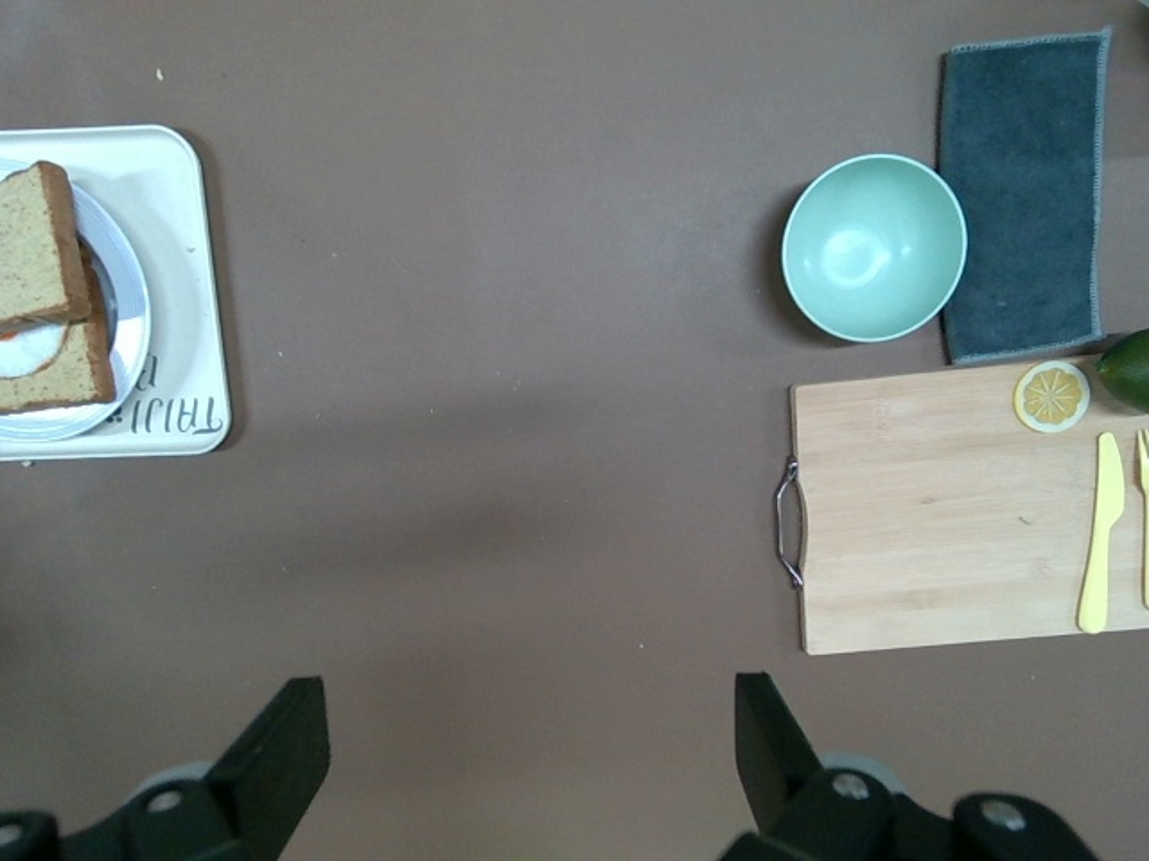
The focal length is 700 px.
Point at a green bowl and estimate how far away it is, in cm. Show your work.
Location: (875, 232)
Opposite edges: (811, 184), (938, 311)
Size in the image = √((938 − 811)² + (311 − 184)²) = 180 px
Physical size ≈ 13.2 cm
Distance = focal length × physical size ÷ size in the image = 700 × 13.2 ÷ 180 = 51.3 cm
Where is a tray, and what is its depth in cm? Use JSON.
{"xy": [140, 171], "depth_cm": 55.6}
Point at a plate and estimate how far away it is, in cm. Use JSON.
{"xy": [117, 268], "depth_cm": 56.6}
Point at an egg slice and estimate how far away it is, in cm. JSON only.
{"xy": [26, 350], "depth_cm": 55.8}
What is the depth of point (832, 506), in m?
0.576
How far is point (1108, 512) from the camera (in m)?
0.569
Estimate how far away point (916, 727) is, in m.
0.615
